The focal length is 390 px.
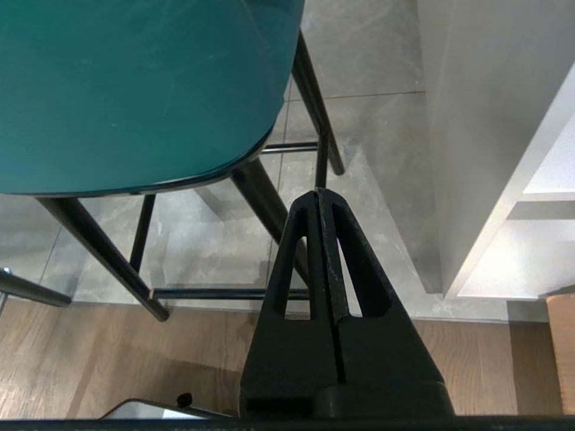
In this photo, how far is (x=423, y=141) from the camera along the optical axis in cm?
97.5

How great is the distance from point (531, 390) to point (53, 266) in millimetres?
1115

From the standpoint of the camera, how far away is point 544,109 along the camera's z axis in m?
0.274

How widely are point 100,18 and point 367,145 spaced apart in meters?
0.870

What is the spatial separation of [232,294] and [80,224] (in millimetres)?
295

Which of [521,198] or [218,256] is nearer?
[521,198]

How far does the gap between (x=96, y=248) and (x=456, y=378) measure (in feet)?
2.205

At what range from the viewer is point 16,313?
38.21 inches

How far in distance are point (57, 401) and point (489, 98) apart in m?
0.998

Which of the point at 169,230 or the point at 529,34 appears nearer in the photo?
the point at 529,34

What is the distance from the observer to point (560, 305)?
0.598m

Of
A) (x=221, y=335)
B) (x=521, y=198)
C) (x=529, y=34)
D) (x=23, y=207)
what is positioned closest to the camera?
(x=529, y=34)

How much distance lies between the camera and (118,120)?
0.256 meters

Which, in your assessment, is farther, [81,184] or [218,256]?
[218,256]

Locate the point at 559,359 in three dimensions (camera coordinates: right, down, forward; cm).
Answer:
(40.2, 21.3, 57.0)

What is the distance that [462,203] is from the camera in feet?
1.781

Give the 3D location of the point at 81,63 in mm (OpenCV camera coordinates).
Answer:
(-111, -82, 209)

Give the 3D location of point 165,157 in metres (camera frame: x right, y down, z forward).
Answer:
(-0.097, -0.046, 0.307)

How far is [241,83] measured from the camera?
28.1cm

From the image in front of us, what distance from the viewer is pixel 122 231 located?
102.5cm

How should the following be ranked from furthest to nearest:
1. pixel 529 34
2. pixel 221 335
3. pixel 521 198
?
pixel 221 335 > pixel 521 198 > pixel 529 34

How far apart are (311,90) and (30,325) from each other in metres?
0.874

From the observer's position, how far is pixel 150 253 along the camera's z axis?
38.34 inches
